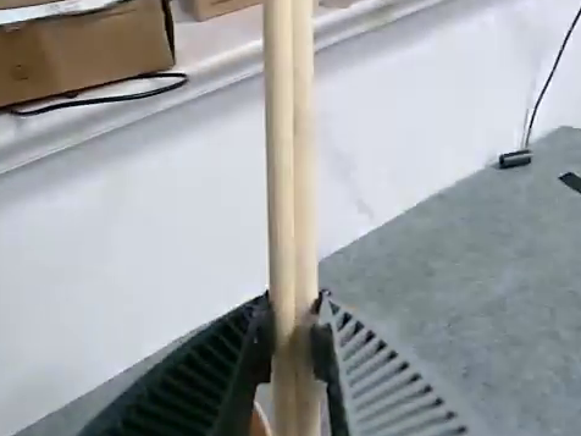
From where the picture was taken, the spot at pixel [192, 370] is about 10.4 cm away.
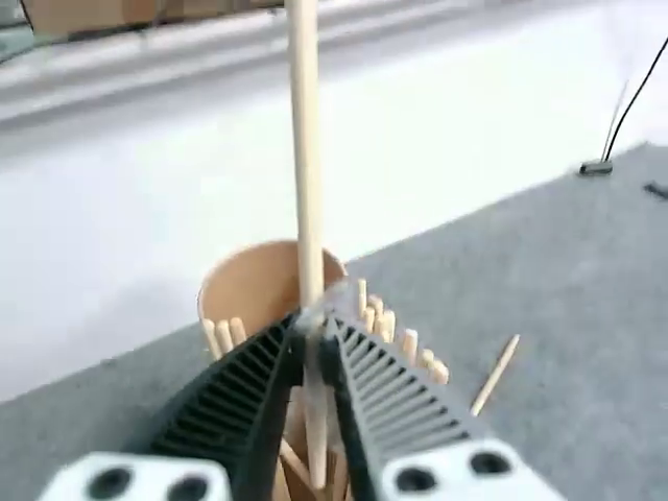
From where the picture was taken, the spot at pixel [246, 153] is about 42.8 cm away.
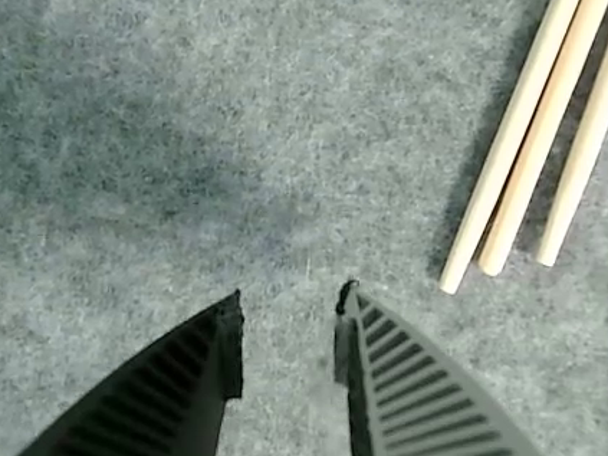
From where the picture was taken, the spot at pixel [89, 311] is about 16.3 cm away.
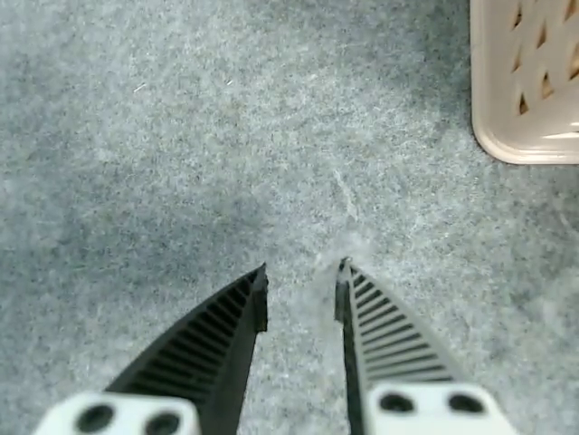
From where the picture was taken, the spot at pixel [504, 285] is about 16.2 cm away.
